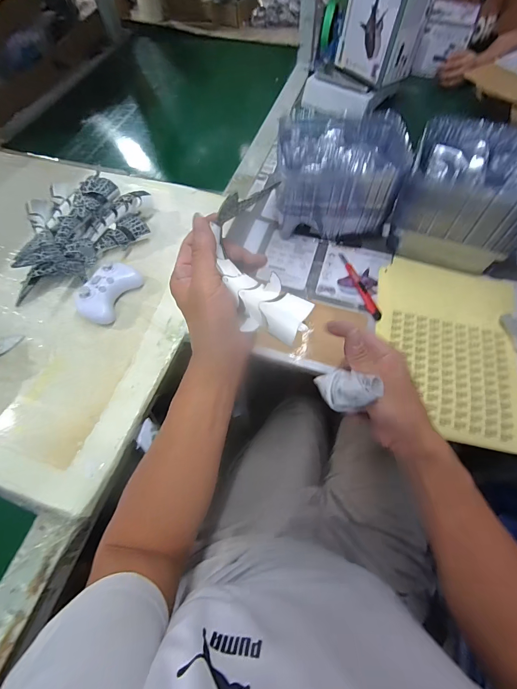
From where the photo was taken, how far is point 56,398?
0.471m

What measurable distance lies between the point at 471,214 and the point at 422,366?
23.7 cm

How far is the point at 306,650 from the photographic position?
20.8cm

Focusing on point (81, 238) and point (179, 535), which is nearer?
point (179, 535)

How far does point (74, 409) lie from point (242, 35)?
1.322m

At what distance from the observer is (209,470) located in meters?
0.346

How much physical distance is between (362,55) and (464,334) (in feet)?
2.229

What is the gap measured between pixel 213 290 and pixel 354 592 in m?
0.315

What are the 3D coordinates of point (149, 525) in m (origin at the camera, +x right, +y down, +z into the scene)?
(-0.107, 0.177, 0.315)

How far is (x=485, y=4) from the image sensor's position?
962 mm

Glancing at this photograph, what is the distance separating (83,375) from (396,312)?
0.508 meters

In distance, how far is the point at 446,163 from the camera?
51.3cm

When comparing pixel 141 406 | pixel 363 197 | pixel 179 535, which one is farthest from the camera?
pixel 363 197

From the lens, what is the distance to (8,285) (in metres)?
0.582

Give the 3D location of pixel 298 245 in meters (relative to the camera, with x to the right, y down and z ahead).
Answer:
(0.077, -0.189, 0.616)

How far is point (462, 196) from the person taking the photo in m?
0.468

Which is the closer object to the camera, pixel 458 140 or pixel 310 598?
pixel 310 598

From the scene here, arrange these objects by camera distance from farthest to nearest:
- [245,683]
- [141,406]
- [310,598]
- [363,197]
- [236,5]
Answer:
1. [236,5]
2. [363,197]
3. [141,406]
4. [310,598]
5. [245,683]

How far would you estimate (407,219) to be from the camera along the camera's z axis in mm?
537

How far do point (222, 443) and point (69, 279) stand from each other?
0.432 m

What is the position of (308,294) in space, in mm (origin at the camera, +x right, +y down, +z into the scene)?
(87, -87, 557)

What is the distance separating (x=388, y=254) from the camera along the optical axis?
0.603m
